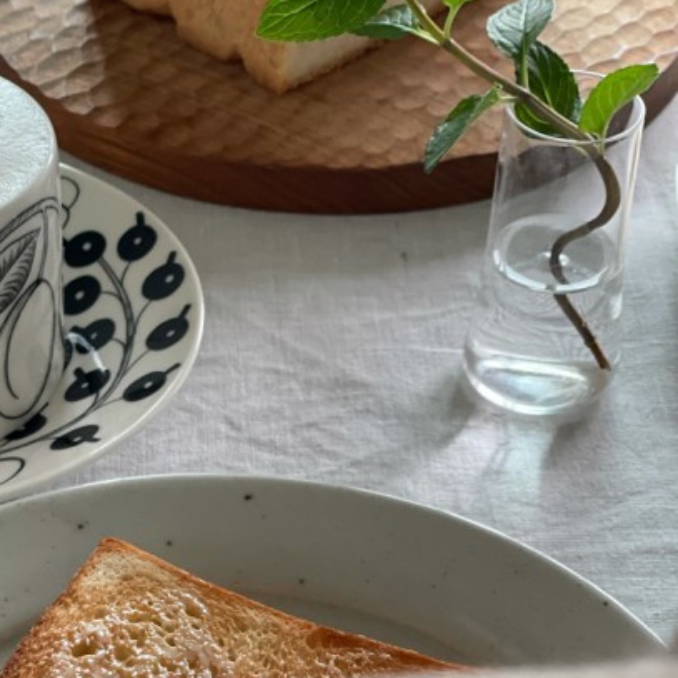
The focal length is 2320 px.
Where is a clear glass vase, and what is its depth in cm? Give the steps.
Position in the image: (555, 270)
Edges: (525, 413), (582, 77)
Apparent size = sqrt((582 - 525)**2 + (413 - 77)**2) = 341 px
Actual size ~ 9.0 cm
Depth = focal length * actual size / apparent size = 2320 * 9.0 / 341 = 61.2 cm
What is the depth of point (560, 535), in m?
0.583
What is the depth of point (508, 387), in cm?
62.0
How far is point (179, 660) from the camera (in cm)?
51.5
